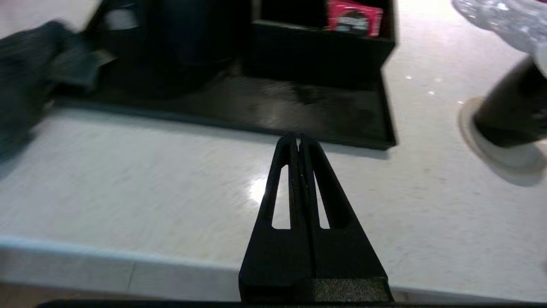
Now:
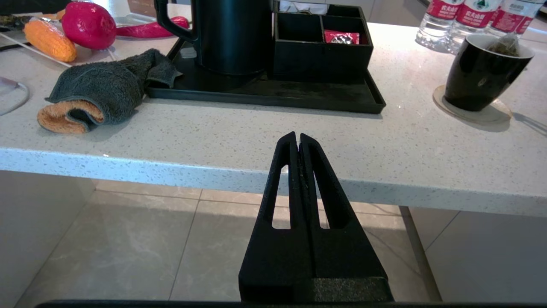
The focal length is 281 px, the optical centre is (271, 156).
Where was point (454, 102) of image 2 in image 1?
[484, 130]
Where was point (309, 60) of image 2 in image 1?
[304, 51]
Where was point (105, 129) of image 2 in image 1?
out of view
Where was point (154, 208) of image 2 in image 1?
hidden
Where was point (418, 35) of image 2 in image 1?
[458, 0]
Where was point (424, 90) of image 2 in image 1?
[450, 102]
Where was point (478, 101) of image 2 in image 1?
[517, 141]
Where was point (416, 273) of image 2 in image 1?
hidden
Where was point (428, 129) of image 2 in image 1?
[444, 181]
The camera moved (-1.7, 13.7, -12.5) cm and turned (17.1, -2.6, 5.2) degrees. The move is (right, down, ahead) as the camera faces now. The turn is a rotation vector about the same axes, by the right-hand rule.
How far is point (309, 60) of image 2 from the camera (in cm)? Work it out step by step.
Match in image 1: (304, 51)
Lens distortion: small
With the camera's turn undone = (304, 51) rotated by (-17.1, 2.6, -5.2) degrees = (309, 136)
Disparity in y = 136 − 60 = 76 px
Pixels from centre = 136 − 156 = -20 px
Depth = (focal length × move down − pixels from centre × move ahead) ÷ disparity = (281 × 13.7 − (-20) × (-12.5)) ÷ 76 = (3849.7 − 250) ÷ 76 = 3599.7 ÷ 76 = 47.4 cm
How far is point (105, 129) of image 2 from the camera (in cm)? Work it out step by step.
Match in image 1: out of view, so can't triangulate
Estimated depth ≈ 34.0 cm
